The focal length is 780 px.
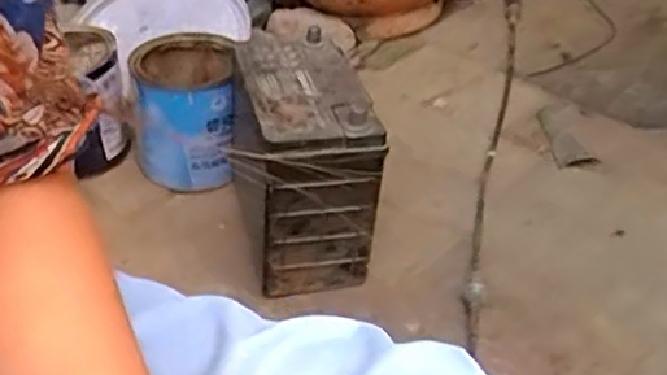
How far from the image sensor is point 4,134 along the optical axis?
0.302 meters

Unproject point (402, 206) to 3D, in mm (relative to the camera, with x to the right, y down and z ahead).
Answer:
(89, 26, 1042)

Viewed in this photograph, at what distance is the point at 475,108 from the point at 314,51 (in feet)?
1.303

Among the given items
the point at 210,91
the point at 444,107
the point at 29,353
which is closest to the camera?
the point at 29,353

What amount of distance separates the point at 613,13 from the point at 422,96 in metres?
0.481

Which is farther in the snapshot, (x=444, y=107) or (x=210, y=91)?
(x=444, y=107)

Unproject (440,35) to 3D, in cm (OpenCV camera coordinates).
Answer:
(19.9, -28.8, 152.9)

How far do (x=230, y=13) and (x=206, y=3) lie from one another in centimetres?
6.0

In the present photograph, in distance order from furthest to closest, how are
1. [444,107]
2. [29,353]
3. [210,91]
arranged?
[444,107] > [210,91] > [29,353]

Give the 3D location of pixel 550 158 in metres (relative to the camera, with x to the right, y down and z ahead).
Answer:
(0.310, -0.040, 1.176)

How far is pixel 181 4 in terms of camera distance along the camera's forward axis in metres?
1.349

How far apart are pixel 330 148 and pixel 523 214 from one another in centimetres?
32.7

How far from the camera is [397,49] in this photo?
57.28 inches

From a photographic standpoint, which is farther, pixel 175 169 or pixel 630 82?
pixel 630 82

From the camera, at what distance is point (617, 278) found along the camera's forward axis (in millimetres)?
925

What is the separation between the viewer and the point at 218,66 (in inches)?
43.61

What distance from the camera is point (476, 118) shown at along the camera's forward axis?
1.219 m

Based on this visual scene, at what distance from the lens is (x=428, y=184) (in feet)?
3.533

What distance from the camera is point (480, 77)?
1371mm

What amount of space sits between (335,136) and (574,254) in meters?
0.333

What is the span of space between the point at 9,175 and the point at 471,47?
1233 mm

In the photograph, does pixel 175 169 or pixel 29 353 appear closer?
pixel 29 353

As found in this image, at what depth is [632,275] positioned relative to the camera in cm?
93.1
